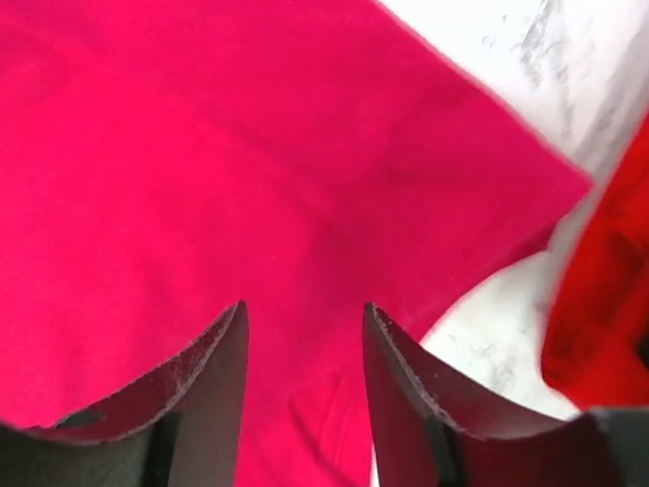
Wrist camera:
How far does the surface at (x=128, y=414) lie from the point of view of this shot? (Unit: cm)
About 8cm
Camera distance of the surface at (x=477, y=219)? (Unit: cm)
About 23cm
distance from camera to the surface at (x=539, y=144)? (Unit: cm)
About 22cm
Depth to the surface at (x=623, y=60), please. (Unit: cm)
About 24cm
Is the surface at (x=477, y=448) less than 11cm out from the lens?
Yes
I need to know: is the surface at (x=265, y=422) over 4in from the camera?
Yes
